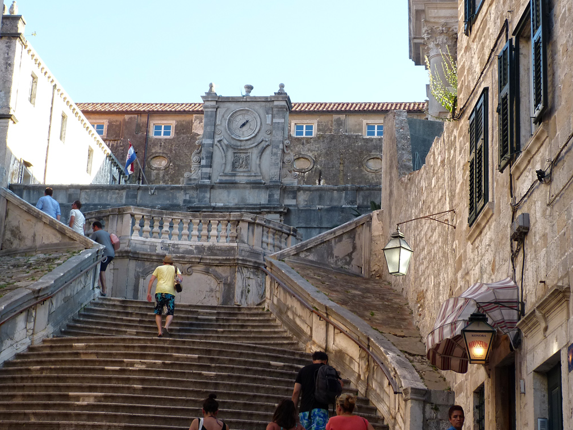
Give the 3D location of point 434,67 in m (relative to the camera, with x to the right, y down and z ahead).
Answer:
(3.41, -3.40, 22.82)

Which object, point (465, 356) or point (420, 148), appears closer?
point (465, 356)

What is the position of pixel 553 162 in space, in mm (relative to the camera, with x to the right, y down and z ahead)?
(2468, -482, 9119)

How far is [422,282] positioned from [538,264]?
674 centimetres

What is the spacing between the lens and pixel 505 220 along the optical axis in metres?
10.7

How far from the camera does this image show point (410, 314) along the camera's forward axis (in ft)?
54.7

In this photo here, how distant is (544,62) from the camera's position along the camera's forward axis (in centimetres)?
961

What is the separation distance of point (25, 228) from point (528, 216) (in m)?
14.2

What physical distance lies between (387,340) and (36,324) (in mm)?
5427

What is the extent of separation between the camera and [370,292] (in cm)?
1825

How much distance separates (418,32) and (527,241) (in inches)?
655

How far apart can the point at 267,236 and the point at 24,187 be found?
909 cm

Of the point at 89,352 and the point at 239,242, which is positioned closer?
the point at 89,352

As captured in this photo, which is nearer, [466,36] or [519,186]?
[519,186]

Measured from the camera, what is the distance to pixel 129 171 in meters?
45.4

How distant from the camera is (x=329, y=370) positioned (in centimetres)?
1001

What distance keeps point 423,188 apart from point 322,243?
4.31 m

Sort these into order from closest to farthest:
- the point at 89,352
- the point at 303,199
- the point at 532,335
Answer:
the point at 532,335
the point at 89,352
the point at 303,199

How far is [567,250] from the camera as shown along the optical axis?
853cm

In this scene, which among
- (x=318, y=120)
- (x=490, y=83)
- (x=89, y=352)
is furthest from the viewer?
(x=318, y=120)

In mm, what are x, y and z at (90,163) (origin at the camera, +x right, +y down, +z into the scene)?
(-7692, -2007, 39106)

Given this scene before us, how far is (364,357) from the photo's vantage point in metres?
13.8

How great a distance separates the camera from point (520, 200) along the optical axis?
10166 mm
